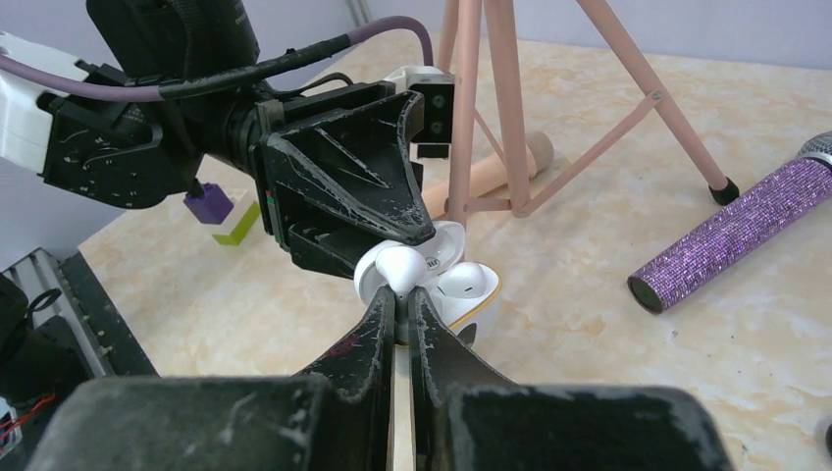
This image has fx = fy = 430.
1. Quick one: is the white earbud located at (x=460, y=284) under 3 cm wide? Answer in JSON.
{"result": true}
2. how far away is the white earbud located at (x=460, y=284) from the camera in this shot
In cm, please. Answer in JSON.
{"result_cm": 16.2}
3. Okay, the charging case located at (x=466, y=314) versus the pink microphone located at (x=796, y=188): which one's closer to the camera? Answer in JSON.
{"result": "charging case"}
